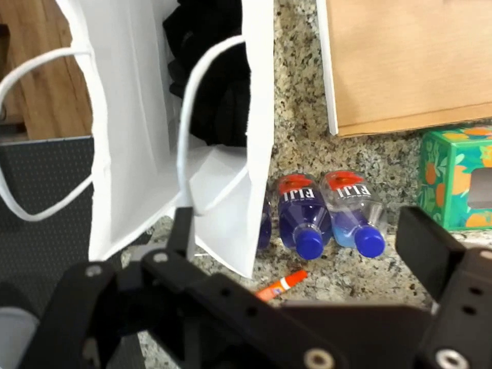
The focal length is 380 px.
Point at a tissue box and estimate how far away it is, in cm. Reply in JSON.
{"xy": [486, 167], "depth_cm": 46.0}
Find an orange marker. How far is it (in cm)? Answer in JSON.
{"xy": [288, 281], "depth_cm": 50.1}
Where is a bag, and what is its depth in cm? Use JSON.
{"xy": [120, 52], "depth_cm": 29.6}
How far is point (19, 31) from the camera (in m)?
1.392
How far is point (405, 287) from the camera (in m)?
0.505
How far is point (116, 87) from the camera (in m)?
0.279
